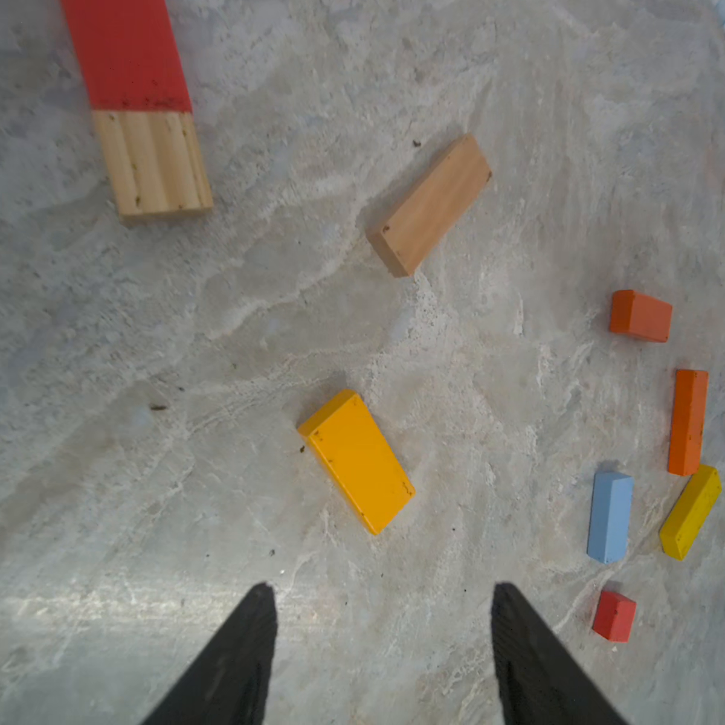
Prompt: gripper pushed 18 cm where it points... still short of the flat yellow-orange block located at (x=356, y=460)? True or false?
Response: False.

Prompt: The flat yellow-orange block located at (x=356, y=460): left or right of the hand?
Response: Should be left.

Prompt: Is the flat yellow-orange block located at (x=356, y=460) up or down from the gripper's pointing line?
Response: It's down.

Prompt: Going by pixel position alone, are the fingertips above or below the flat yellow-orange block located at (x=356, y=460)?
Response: The fingertips appear below the flat yellow-orange block located at (x=356, y=460) in the image.

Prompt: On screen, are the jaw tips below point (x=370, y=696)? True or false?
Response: False.

